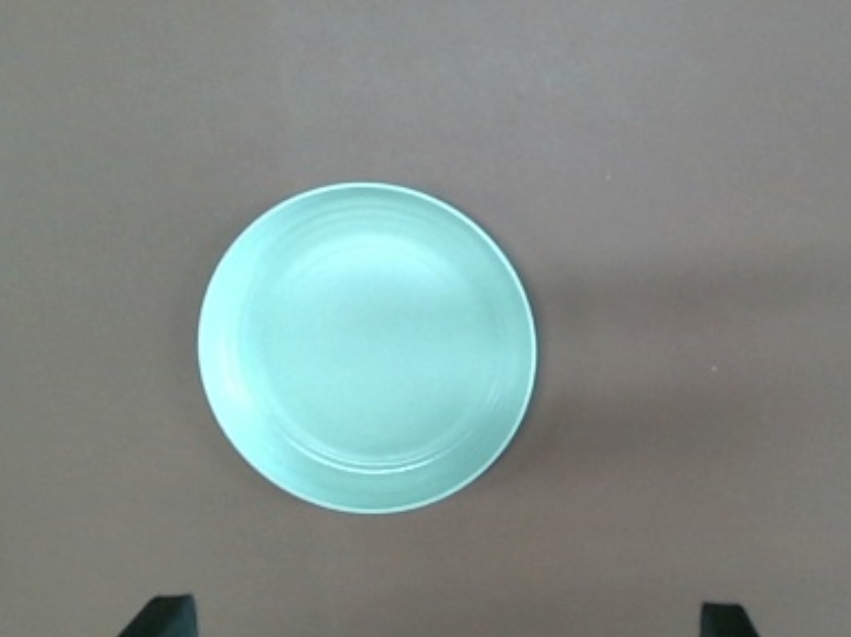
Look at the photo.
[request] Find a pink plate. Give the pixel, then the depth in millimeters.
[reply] pink plate not visible
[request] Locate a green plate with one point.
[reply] column 369, row 347
